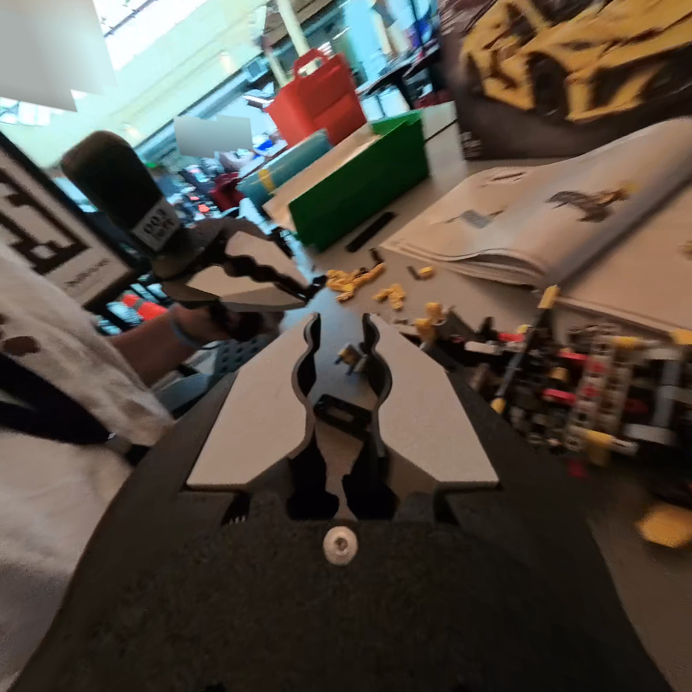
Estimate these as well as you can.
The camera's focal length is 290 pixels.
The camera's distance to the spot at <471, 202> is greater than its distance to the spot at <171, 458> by 0.334 m.
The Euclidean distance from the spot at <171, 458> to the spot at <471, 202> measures 0.457 m.
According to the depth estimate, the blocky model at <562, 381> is 0.166 m from the camera.
